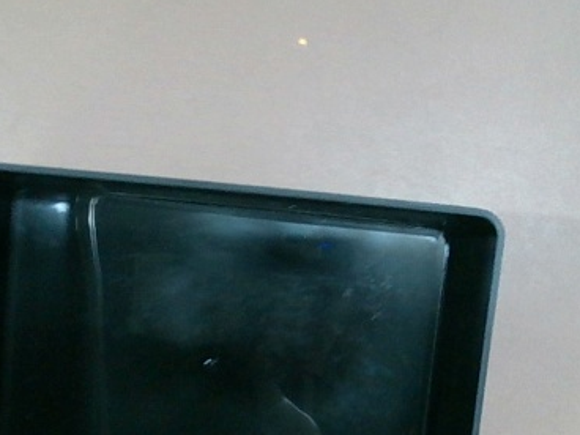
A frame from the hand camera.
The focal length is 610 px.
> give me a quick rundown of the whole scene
A dark, shallow plastic container with a rounded corner sits on a plain pale pinkish-grey surface. It looks empty apart from some scuffs and reflections on its base. There's also a tiny bright yellowish spot on the surface above it.
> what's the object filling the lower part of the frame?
A dark plastic tray or bin
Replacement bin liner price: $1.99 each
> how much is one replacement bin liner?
A replacement bin liner costs $1.99.
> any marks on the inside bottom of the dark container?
Light scratches and scuffs
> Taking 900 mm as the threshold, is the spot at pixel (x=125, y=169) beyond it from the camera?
no
